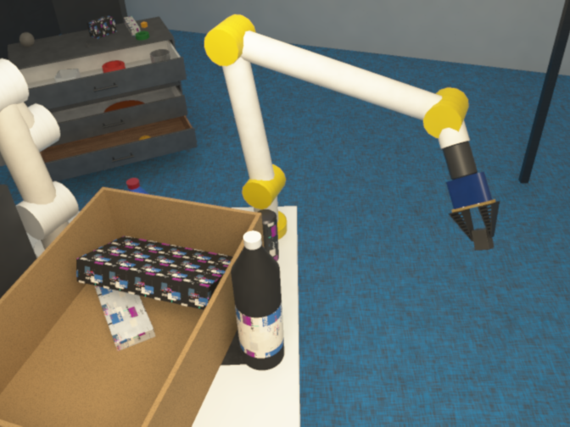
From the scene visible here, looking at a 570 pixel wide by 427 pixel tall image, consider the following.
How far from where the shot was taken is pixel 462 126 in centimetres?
122.2

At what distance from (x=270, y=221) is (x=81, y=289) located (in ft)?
1.534

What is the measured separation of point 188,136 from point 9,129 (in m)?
1.638

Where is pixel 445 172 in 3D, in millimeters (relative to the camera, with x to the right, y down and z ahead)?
(773, -198, 2845)

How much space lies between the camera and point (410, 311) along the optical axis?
2.161 m

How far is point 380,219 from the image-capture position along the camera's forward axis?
2.585 m

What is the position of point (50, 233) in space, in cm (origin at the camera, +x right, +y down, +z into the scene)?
(-54.9, 4.7, 133.6)

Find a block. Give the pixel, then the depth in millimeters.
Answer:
(482, 240), 1227 millimeters

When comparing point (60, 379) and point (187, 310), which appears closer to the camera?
point (60, 379)

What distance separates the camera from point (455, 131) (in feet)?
3.991

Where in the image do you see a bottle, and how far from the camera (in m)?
[258, 305], 1.027 m

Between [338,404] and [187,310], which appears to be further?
[338,404]

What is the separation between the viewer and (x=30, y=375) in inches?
45.11

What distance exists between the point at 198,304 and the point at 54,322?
0.342 meters

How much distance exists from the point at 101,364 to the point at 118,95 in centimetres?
191.5

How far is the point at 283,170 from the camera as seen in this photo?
9.543 feet

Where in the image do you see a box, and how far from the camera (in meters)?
[154,270], 1.203 meters

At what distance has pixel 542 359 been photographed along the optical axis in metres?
1.979

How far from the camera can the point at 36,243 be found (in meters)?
1.417
